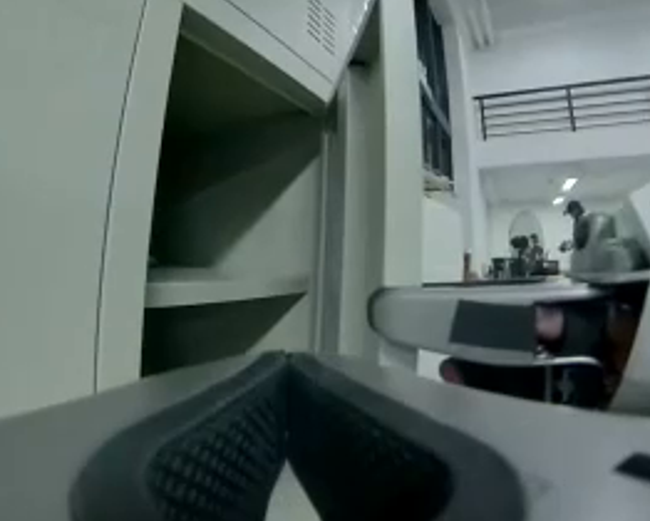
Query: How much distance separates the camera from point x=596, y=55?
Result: Roughly 459.3 cm from the viewpoint.
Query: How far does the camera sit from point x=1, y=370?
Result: Approximately 14.9 cm.
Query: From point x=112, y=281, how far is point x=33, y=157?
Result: About 8.4 cm apart.
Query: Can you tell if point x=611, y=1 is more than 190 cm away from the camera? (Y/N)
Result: Y
